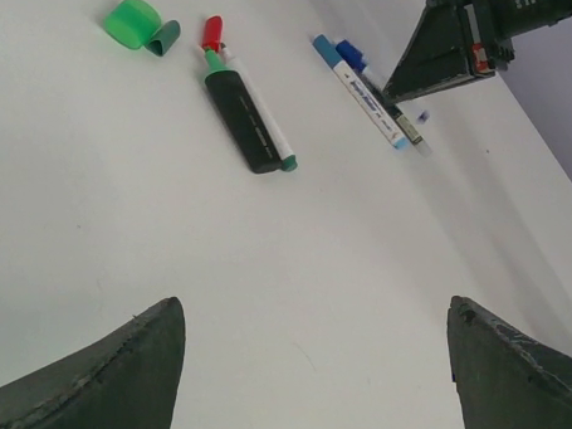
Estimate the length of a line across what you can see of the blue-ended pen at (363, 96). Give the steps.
Physical span ~ 12.4 cm
Opposite edges: (316, 37), (404, 147)
Span in pixels = sqrt((404 - 316)**2 + (147 - 37)**2) = 141 px
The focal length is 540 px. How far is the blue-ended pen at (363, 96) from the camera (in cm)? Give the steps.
Distance from the camera = focal length * physical span / span in pixels = 540 * 12.4 / 141 = 47.5 cm
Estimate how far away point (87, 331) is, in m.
0.24
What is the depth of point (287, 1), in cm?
48.6
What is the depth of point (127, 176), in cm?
29.2
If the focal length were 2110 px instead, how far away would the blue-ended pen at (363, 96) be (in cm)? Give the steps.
Distance from the camera = focal length * physical span / span in pixels = 2110 * 12.4 / 141 = 185.6 cm
